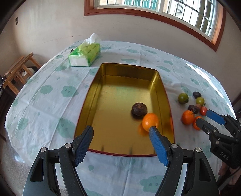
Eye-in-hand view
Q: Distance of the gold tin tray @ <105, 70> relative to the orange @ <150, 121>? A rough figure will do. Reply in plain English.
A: The distance from the orange @ <150, 121> to the gold tin tray @ <105, 70> is 0.20 m.
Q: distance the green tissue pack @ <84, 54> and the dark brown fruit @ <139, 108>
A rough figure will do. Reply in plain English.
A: The estimated distance from the dark brown fruit @ <139, 108> to the green tissue pack @ <84, 54> is 0.27 m.
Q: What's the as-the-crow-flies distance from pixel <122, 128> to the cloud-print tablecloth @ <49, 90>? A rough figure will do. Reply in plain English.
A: The real-world distance between pixel <122, 128> and the cloud-print tablecloth @ <49, 90> is approximately 0.26 m.
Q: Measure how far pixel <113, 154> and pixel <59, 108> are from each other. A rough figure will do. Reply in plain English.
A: The straight-line distance between pixel <113, 154> and pixel <59, 108> is 0.19 m.
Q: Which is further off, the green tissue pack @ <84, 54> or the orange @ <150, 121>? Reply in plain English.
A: As for the green tissue pack @ <84, 54> and the orange @ <150, 121>, the farther away is the green tissue pack.
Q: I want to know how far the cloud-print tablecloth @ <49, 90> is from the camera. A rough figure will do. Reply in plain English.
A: Judging by eye, the cloud-print tablecloth @ <49, 90> is 0.24 m from the camera.
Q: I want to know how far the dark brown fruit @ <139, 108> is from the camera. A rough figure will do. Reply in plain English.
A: The dark brown fruit @ <139, 108> is at a depth of 0.20 m.
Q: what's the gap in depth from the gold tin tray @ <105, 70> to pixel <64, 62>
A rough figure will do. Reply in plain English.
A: Along the optical axis, pixel <64, 62> is offset behind the gold tin tray @ <105, 70> by 0.07 m.
